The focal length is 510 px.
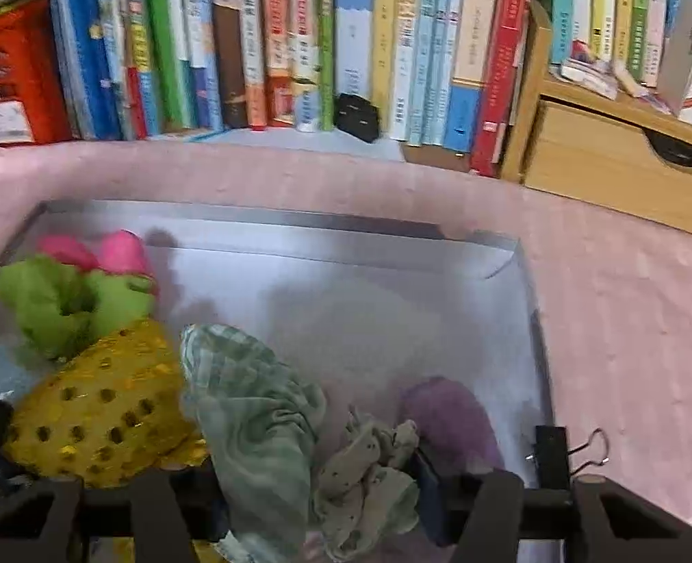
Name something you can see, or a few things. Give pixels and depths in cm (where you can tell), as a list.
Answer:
- binder clip [568,457]
- shallow grey tray [332,227]: 27.9 cm
- green scrunchie [52,303]: 19.9 cm
- pink scrunchie [113,251]: 24.4 cm
- gold sequin pouch [105,392]: 16.7 cm

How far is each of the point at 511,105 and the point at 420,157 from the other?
0.285 feet

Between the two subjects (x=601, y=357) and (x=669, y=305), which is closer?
(x=601, y=357)

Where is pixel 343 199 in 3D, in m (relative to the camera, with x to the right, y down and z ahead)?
(-0.002, -0.055, 0.340)

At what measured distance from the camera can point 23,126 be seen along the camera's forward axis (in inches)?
14.44

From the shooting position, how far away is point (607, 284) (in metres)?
0.297

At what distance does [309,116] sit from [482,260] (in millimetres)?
203

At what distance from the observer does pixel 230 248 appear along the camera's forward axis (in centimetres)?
28.9

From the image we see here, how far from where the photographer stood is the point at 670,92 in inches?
12.14

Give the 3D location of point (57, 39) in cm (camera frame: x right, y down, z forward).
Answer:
(-22.8, -20.1, 32.9)

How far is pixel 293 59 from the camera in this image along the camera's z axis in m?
0.368

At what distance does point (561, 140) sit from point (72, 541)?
353 mm

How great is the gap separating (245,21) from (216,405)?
0.316 m

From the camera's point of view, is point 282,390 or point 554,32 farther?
point 554,32

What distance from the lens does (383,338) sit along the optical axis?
0.256 meters

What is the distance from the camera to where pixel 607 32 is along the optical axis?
1.052 feet

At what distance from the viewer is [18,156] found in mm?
367

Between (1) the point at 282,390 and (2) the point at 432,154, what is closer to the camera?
(1) the point at 282,390
